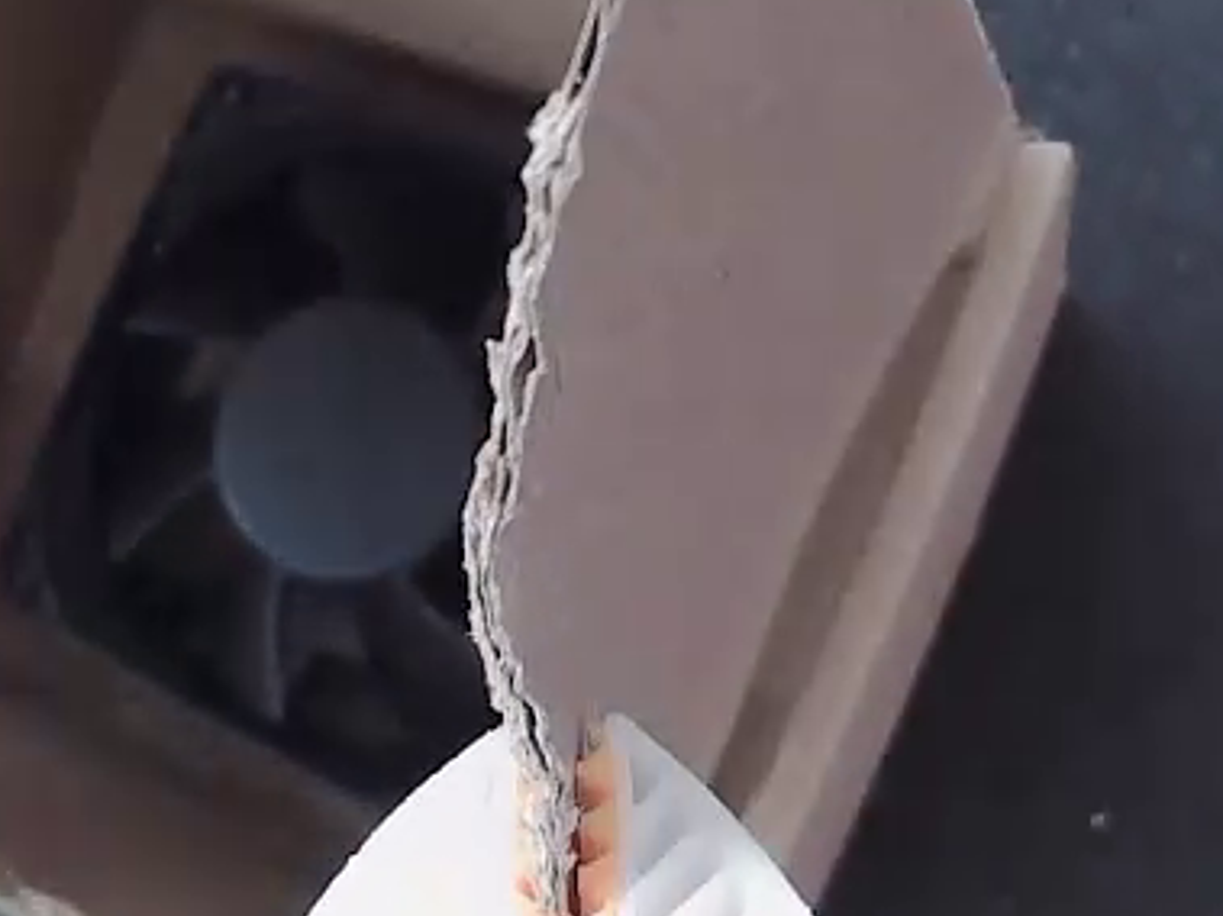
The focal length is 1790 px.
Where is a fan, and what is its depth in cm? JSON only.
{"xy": [301, 482], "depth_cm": 27.4}
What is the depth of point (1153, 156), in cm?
25.8
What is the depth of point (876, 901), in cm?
27.2
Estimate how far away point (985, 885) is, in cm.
26.6
